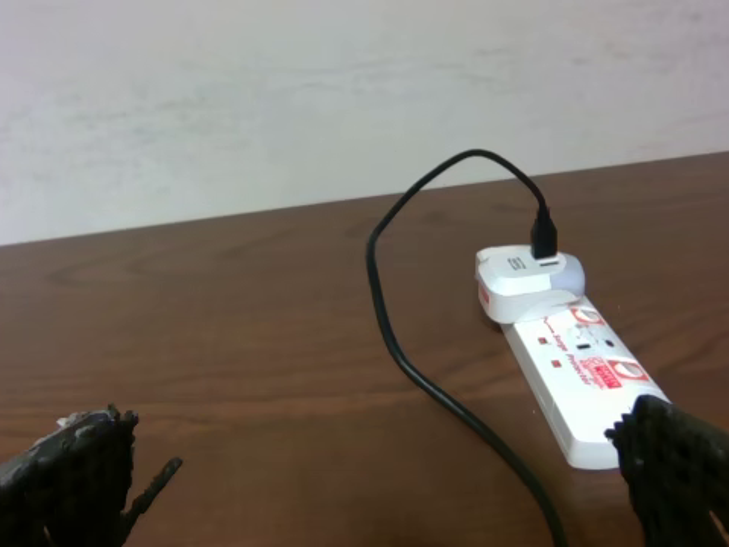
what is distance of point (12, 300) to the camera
0.511 meters.

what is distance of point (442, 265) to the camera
0.464 meters.

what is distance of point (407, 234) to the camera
0.524 meters.

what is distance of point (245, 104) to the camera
0.561 meters.

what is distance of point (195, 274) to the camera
0.510 meters.

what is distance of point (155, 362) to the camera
0.394 meters.

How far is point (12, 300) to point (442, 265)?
0.445 meters.

